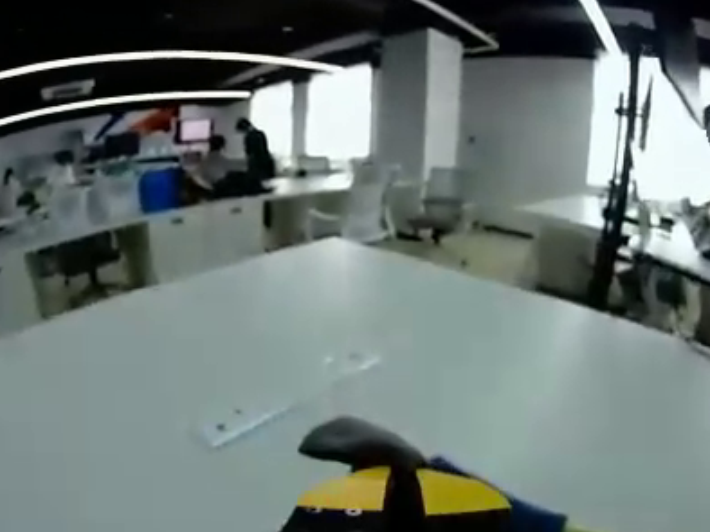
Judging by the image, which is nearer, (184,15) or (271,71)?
(184,15)

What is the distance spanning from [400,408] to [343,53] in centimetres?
604.7

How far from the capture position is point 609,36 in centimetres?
275.2

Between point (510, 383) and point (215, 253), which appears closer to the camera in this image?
point (510, 383)

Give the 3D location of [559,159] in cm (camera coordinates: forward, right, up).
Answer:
(407.1, 244.7, 136.9)

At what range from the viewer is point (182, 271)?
217.4 centimetres

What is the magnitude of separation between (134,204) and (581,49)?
15.897ft

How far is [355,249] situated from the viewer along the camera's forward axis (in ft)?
3.730

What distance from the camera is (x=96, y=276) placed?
99.26 inches

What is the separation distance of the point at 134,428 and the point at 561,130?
193.06 inches

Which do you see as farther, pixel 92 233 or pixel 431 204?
pixel 431 204

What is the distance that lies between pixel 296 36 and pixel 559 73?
11.224 feet

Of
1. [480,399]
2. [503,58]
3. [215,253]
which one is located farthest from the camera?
[503,58]

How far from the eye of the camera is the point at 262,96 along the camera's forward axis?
260.95 inches

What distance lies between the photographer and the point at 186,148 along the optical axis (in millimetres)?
4635

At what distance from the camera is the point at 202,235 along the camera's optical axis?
7.294 ft

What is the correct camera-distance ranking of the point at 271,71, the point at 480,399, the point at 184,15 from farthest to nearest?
the point at 271,71, the point at 184,15, the point at 480,399

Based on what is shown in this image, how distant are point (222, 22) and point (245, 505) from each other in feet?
15.570

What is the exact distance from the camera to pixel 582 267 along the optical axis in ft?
6.428

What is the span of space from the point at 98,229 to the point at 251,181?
3.919 ft

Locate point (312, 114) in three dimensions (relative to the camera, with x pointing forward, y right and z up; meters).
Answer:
(6.142, -0.762, 2.583)

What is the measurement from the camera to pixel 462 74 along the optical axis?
183.91 inches

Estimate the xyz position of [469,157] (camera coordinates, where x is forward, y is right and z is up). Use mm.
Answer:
(4872, 1509, 1493)
